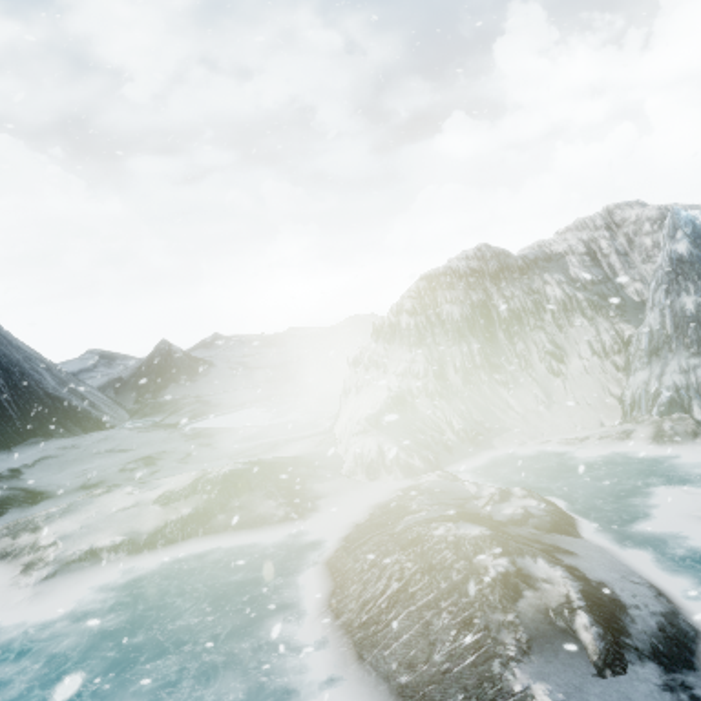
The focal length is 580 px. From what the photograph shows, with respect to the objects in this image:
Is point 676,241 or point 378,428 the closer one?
point 378,428

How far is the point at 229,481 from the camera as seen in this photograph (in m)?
13.1

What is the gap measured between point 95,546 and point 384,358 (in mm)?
9198

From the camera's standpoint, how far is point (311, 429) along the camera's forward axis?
68.2 feet

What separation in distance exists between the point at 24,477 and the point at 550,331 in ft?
57.2

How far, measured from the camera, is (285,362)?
41705mm

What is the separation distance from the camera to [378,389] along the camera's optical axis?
1665cm

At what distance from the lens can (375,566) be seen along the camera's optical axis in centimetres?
787

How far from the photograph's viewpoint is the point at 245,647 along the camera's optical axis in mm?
7777

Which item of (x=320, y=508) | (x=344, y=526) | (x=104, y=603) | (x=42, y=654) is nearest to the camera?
(x=42, y=654)

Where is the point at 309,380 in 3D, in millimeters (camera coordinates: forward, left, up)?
(31945, 2250, -1647)

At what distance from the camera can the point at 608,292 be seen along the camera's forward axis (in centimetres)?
1836

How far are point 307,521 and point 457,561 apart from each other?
4.83 metres

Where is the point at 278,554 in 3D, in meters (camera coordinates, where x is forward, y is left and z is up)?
(10.55, 1.30, -3.65)

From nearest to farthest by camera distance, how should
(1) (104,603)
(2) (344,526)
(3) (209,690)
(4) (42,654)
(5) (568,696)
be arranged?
(5) (568,696), (3) (209,690), (4) (42,654), (1) (104,603), (2) (344,526)

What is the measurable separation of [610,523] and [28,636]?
30.6ft

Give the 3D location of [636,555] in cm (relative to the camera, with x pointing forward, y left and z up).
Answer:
(816, -394, -283)

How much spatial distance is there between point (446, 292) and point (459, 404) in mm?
3998

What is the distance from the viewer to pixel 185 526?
38.8 feet

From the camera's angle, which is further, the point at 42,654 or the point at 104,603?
the point at 104,603

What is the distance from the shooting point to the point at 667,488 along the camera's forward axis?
10.1 metres

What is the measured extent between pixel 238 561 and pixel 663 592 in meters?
6.80
